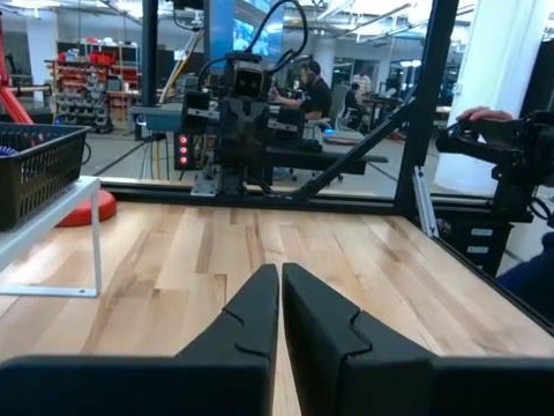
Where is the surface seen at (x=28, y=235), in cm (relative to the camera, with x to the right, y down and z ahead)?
(-17.2, 1.9, 24.4)

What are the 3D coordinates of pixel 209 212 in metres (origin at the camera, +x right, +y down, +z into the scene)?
(-0.131, 0.008, 0.713)

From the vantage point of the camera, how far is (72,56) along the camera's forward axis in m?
3.440

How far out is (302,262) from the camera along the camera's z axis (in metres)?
0.549

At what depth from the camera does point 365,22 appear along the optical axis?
145.43 inches

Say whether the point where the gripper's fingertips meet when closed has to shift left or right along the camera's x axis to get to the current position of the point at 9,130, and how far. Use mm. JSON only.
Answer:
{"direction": "left", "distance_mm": 253}

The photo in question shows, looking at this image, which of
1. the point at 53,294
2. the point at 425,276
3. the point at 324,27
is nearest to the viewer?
the point at 53,294

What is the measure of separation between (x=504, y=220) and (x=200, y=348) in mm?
911

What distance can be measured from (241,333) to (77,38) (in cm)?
421.6

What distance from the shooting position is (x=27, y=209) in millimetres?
250

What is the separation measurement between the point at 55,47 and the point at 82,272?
3.864 meters

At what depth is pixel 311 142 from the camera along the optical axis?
1132 millimetres

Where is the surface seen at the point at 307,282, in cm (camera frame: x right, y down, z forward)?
(0.7, 1.8, 9.1)

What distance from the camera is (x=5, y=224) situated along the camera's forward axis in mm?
231

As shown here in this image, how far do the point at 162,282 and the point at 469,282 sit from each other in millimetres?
418

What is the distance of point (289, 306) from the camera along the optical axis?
0.093m

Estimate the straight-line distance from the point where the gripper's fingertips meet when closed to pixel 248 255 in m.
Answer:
0.447

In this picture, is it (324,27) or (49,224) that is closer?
(49,224)

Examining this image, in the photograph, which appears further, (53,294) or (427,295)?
(427,295)

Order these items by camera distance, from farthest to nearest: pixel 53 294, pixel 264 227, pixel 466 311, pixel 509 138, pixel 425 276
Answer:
1. pixel 509 138
2. pixel 264 227
3. pixel 425 276
4. pixel 466 311
5. pixel 53 294

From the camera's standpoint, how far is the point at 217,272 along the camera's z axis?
496mm

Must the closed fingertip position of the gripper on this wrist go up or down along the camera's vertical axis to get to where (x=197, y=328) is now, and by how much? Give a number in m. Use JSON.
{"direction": "down", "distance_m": 0.104}

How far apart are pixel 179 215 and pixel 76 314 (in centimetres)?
32.7

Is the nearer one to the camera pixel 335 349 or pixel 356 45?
pixel 335 349

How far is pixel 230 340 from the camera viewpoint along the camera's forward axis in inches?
2.43

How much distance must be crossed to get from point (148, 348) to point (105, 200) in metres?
0.387

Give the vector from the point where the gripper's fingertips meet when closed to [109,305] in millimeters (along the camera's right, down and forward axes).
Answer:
(-188, 88, 289)
